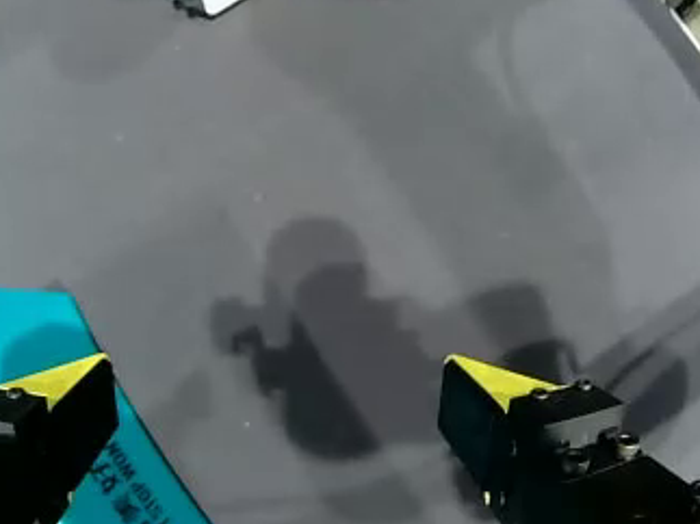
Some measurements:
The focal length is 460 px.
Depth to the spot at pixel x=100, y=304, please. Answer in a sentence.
From where the picture was taken, the spot at pixel x=100, y=304 is about 0.31 meters away.
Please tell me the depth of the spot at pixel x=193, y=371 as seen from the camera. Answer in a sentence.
The z-distance from the camera to the spot at pixel x=193, y=371 is 0.31 meters.
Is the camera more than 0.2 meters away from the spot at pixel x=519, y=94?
yes
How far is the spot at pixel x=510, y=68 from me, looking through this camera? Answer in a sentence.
In this image, the depth of the spot at pixel x=510, y=68 is roughly 0.34 meters.
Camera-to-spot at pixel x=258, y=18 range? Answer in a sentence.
The depth of the spot at pixel x=258, y=18 is 0.33 meters.
